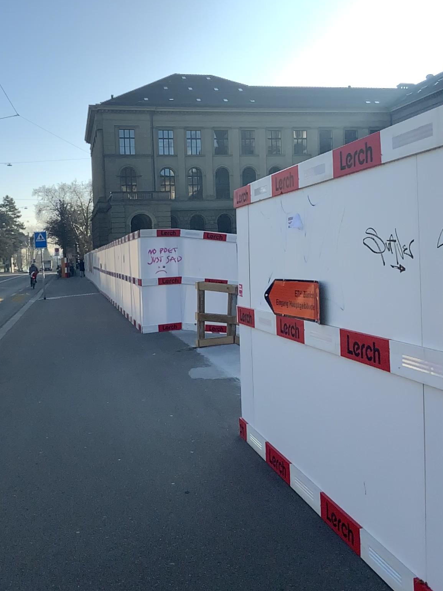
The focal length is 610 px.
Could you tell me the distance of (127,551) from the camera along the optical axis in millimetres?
3282

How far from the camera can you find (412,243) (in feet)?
8.52

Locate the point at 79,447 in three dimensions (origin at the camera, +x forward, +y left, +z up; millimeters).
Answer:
(4876, 1126, -1200)

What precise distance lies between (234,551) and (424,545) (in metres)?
1.05

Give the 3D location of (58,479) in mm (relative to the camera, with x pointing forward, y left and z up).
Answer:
(4297, 1130, -1275)

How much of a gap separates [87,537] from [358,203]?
2.33 metres

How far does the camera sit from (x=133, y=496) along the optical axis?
3.99m

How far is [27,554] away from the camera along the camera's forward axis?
3293 millimetres

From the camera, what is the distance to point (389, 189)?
108 inches

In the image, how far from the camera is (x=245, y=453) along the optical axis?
4.76 metres

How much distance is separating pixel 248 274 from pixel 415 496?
96.9 inches

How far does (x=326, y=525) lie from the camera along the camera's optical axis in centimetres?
344

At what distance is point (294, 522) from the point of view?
355 centimetres

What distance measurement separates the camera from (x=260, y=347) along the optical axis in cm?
478

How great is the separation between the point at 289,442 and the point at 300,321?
950mm

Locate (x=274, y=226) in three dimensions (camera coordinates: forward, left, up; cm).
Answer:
(448, -39, 51)

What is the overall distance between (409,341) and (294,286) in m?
1.30
